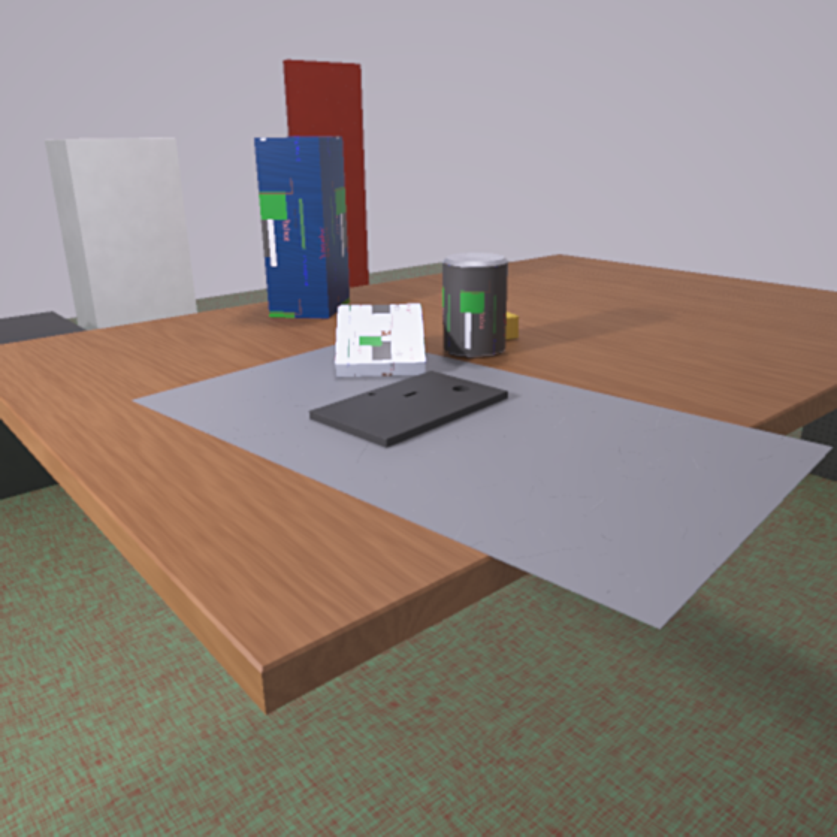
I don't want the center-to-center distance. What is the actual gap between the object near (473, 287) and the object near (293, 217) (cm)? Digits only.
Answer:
22.2
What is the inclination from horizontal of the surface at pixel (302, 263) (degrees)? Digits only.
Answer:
90
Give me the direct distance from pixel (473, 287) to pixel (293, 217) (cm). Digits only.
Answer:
32.1
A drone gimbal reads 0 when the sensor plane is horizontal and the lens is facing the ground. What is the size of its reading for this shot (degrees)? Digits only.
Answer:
69
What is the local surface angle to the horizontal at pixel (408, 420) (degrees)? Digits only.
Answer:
1
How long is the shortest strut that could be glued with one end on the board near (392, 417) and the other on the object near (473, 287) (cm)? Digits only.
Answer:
8.0
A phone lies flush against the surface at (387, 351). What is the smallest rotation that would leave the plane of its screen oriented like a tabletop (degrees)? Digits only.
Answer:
24
